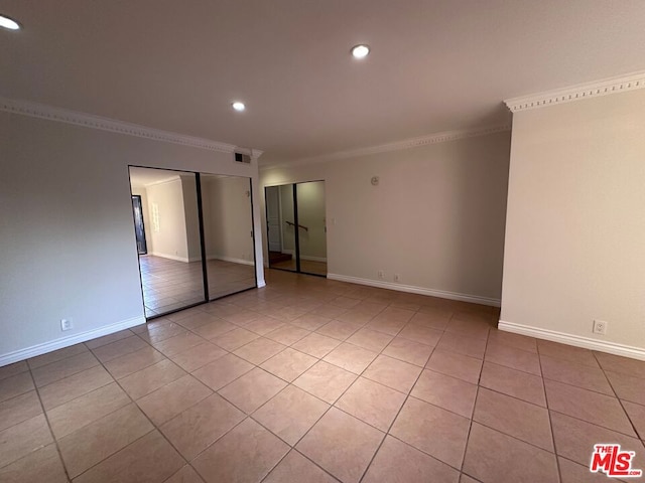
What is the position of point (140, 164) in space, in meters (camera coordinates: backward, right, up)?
(-3.27, -2.30, 0.97)

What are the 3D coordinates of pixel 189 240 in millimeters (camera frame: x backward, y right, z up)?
(-5145, -2639, 10)

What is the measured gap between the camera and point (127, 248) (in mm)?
3215

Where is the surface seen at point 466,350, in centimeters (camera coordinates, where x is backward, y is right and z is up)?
(-254, 141, -108)

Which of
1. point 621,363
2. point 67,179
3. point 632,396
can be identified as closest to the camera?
point 632,396

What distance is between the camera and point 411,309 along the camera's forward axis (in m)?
3.62

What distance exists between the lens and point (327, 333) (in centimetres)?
297

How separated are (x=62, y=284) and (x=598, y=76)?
5455 mm

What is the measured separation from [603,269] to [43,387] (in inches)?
198

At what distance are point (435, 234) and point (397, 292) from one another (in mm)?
1148

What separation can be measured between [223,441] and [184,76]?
2632mm

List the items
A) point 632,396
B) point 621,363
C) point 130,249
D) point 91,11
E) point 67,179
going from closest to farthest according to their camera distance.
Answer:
point 91,11 < point 632,396 < point 621,363 < point 67,179 < point 130,249

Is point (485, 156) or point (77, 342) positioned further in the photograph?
point (485, 156)

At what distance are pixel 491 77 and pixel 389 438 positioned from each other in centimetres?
286

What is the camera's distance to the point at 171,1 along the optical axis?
1.31 meters

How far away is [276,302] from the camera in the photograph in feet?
13.4

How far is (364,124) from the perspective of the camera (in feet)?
10.8

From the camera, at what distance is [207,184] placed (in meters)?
4.59

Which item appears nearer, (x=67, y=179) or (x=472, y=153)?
(x=67, y=179)

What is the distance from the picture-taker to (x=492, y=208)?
139 inches

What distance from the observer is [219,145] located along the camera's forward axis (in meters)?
4.07

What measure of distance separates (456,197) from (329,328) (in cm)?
261

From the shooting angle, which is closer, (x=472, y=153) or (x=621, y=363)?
(x=621, y=363)
